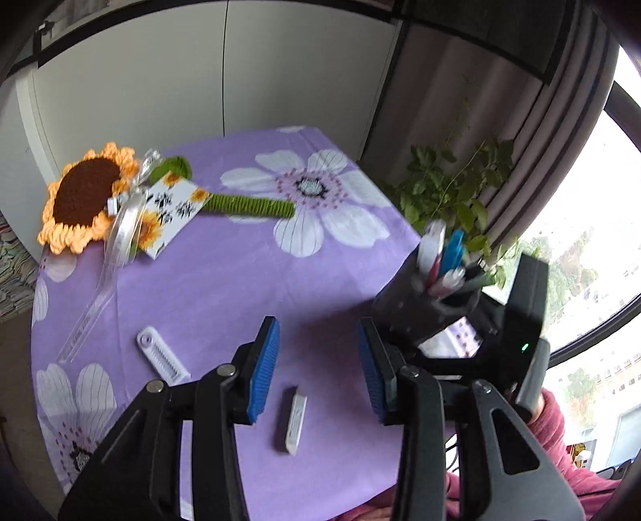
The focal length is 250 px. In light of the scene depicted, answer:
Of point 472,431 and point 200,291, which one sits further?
point 200,291

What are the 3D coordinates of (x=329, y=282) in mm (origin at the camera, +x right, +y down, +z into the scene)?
(8, 22, 273)

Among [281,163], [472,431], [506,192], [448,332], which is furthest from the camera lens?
[506,192]

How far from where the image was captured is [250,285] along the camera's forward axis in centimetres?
25.4

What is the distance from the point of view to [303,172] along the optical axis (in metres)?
0.383

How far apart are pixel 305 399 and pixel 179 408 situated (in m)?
0.144

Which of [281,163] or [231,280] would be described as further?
[281,163]

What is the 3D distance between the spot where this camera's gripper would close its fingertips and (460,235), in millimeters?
110

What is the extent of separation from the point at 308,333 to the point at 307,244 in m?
0.113

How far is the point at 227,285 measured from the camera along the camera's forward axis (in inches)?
9.79

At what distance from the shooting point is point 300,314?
0.804 feet

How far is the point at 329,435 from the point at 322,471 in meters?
0.036

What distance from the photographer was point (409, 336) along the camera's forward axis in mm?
195

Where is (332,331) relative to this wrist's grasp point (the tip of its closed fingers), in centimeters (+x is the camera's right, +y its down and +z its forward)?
(1.1, 3.5, 11.1)

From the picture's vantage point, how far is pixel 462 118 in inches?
21.34

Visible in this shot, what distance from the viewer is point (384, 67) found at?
0.622 metres

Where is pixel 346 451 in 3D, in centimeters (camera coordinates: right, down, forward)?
(2.2, 17.0, 17.3)

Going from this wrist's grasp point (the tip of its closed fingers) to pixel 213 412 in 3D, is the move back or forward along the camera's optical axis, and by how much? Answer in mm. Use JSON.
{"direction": "back", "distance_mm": 74}

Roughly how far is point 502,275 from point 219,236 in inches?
27.78

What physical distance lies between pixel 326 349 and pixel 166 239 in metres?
0.213

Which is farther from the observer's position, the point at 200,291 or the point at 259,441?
the point at 200,291

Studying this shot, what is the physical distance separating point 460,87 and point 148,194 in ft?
2.645

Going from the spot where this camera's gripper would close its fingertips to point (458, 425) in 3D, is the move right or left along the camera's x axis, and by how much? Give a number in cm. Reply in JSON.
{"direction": "right", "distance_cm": 4.6}

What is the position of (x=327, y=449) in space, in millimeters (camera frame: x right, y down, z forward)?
(5, 165, 172)

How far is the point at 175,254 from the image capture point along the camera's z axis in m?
0.256

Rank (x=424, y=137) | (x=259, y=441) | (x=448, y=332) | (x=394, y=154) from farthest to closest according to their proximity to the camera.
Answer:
(x=394, y=154) → (x=424, y=137) → (x=448, y=332) → (x=259, y=441)

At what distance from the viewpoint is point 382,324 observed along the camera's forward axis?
21.9cm
